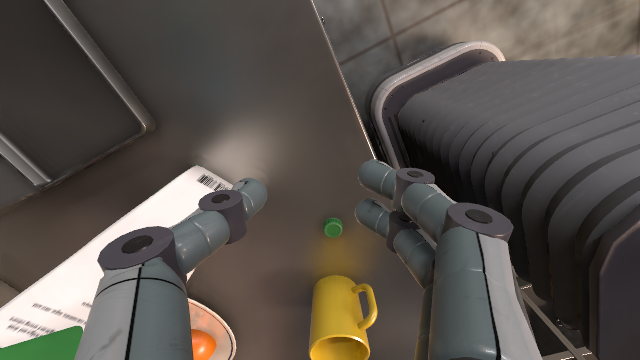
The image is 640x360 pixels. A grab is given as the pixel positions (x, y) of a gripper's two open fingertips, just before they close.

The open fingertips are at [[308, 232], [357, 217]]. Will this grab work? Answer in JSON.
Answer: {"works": true}

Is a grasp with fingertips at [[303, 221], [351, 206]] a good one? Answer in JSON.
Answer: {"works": false, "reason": "misses"}

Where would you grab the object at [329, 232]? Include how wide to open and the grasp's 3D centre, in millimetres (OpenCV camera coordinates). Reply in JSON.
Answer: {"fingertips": [[315, 227], [351, 224]], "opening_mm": 49, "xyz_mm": [19, 63, 323]}

